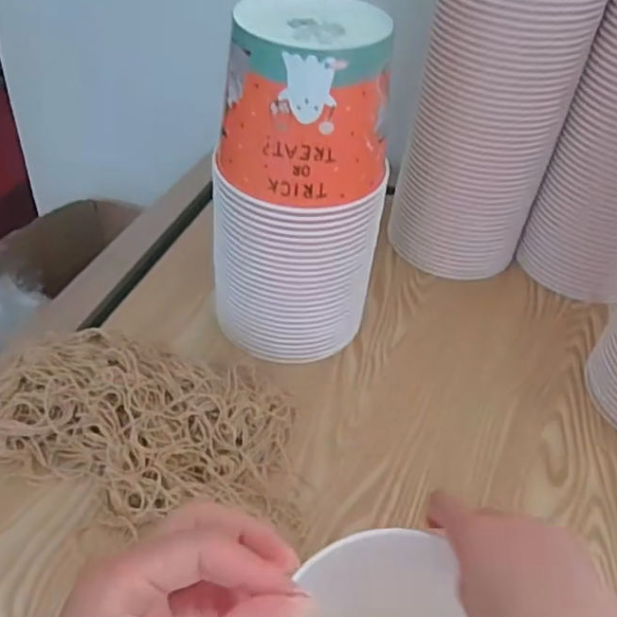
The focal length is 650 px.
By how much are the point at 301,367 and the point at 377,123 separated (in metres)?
0.26

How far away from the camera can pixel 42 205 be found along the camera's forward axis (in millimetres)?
1276

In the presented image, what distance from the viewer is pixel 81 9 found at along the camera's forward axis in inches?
43.77

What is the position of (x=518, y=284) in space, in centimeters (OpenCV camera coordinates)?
(25.9, -2.9, 80.5)

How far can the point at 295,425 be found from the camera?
0.61 meters

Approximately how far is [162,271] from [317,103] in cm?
33.8

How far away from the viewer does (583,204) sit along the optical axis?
739 mm

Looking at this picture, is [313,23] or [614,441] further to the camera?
[614,441]

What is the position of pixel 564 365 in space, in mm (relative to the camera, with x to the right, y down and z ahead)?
(275, 61, 704)

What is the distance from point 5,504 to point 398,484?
0.34 meters

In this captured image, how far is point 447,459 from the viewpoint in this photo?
2.004 ft

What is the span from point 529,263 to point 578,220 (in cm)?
8.4

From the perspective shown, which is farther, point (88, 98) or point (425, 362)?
point (88, 98)

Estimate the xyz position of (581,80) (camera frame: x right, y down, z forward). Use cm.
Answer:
(28.8, -24.1, 68.8)

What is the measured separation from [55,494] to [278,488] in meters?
0.19

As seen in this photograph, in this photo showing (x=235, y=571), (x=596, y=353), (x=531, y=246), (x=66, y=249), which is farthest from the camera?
(x=66, y=249)

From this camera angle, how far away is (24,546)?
51.6 cm

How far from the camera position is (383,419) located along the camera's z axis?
638 millimetres

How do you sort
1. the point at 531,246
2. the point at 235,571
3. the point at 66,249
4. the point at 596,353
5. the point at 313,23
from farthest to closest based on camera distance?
the point at 66,249 → the point at 531,246 → the point at 596,353 → the point at 313,23 → the point at 235,571

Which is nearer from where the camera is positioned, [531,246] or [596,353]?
[596,353]

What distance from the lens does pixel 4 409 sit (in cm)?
56.1

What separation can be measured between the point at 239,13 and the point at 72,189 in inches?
33.40

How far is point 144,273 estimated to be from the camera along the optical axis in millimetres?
759
